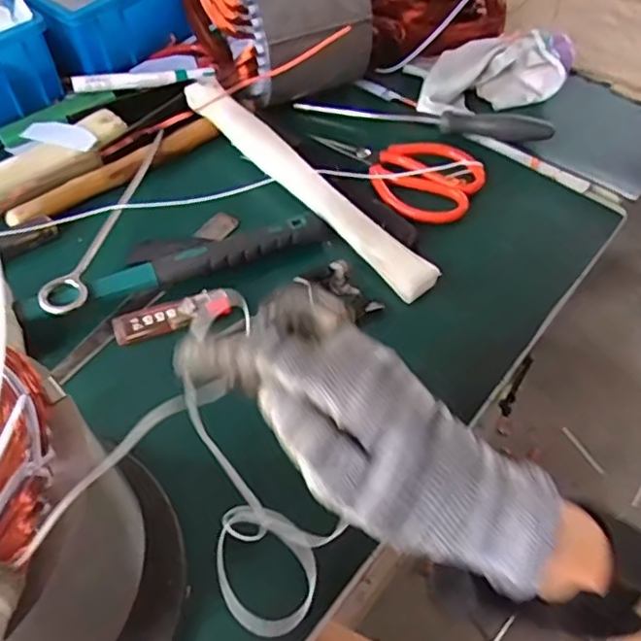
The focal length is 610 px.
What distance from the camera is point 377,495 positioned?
22.9 cm

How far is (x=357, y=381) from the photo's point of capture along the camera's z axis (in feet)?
0.765

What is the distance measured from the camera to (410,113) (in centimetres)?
60.5

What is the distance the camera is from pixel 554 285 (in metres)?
0.505

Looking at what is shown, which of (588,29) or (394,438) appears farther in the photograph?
(588,29)

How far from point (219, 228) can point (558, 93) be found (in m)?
0.369

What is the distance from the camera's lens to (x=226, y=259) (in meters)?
0.480

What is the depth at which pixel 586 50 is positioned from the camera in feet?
2.430

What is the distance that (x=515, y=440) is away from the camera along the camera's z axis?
1168mm

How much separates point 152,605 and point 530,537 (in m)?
0.222

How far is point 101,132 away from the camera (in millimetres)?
554

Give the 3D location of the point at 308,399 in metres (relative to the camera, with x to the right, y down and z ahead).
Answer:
(-0.005, 0.031, 0.241)

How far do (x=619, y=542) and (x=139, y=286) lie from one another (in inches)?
13.83

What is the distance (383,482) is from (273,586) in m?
0.167

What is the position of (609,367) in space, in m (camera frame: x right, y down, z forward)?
(0.594, 0.097, 1.255)

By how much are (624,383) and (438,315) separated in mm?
923

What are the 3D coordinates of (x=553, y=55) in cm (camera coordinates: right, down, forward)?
(23.0, -26.2, 60.4)

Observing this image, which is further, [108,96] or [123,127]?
[108,96]

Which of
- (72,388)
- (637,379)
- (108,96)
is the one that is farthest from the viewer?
(637,379)

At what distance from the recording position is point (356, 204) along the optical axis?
51.5 centimetres

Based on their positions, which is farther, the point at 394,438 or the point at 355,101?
the point at 355,101

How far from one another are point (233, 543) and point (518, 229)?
0.340 meters

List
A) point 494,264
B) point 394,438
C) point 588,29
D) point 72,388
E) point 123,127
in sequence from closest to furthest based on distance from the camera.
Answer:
1. point 394,438
2. point 72,388
3. point 494,264
4. point 123,127
5. point 588,29
